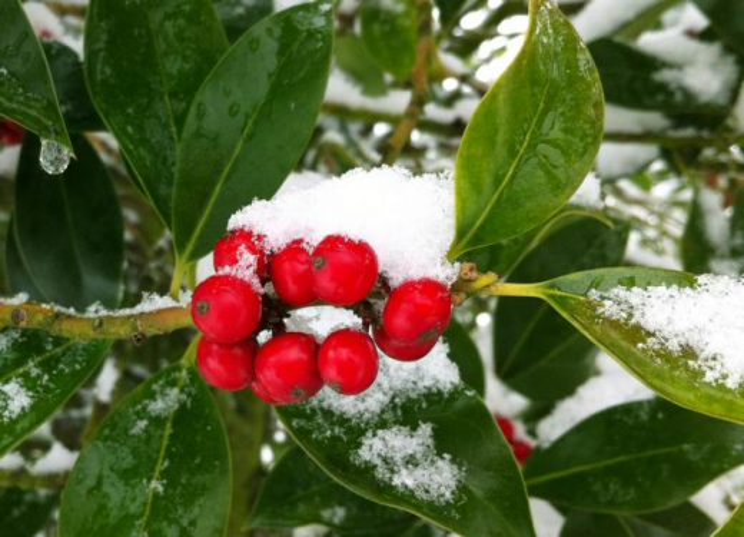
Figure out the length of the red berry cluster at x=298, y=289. It's about 1.2 in long.
